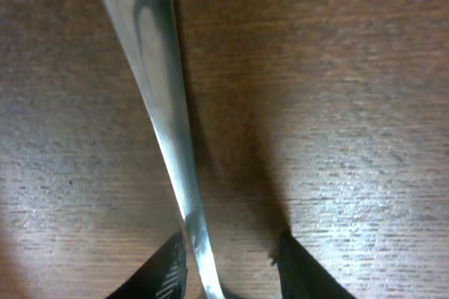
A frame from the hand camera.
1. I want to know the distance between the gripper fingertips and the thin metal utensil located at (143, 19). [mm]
76 millimetres.
